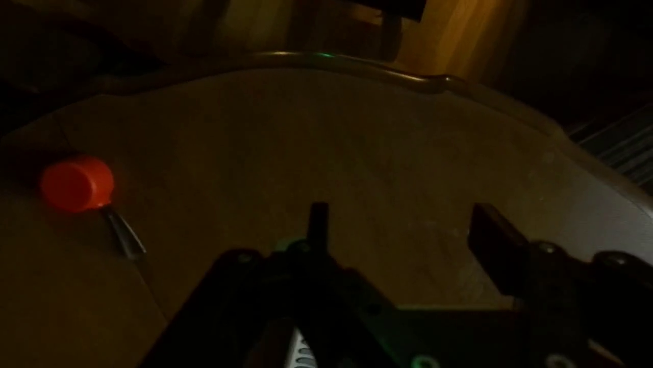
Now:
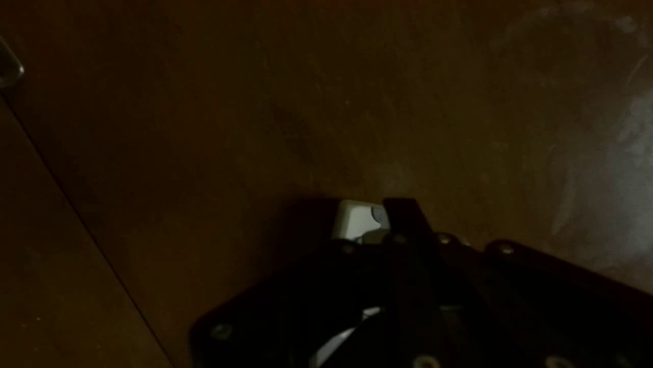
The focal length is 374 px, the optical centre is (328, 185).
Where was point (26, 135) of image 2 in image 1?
[141, 279]
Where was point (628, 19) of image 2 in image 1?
[457, 231]
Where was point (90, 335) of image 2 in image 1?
out of view
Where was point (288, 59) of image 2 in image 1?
[273, 247]
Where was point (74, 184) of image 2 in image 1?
[162, 303]
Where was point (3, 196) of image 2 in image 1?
[127, 307]
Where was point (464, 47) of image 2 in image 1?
[366, 243]
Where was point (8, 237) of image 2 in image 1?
[128, 327]
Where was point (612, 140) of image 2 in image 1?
[450, 291]
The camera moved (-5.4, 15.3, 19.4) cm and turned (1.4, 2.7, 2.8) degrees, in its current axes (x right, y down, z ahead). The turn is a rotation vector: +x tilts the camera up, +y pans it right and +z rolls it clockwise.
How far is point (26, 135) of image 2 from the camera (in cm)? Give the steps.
Match in image 1: (141, 279)
Lens distortion: small
Without the rotation = (141, 279) rotated by (-1.4, -2.7, -2.8) degrees = (122, 301)
Shift in y = 301 - 135 = 166 px
Pixels from centre = 301 - 185 = 116 px
Depth = (focal length × move down - pixels from centre × move ahead) / shift = (374 × 15.3 - 116 × 19.4) / 166 = (5722.2 - 2250.4) / 166 = 3471.8 / 166 = 20.9 cm
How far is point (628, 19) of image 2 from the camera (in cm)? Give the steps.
Match in image 1: (457, 231)
Lens distortion: small
Without the rotation = (457, 231) rotated by (-1.4, -2.7, -2.8) degrees = (440, 234)
Shift in y = 234 - 19 = 215 px
Pixels from centre = 234 - 185 = 49 px
Depth = (focal length × move down - pixels from centre × move ahead) / shift = (374 × 15.3 - 49 × 19.4) / 215 = (5722.2 - 950.6) / 215 = 4771.6 / 215 = 22.2 cm
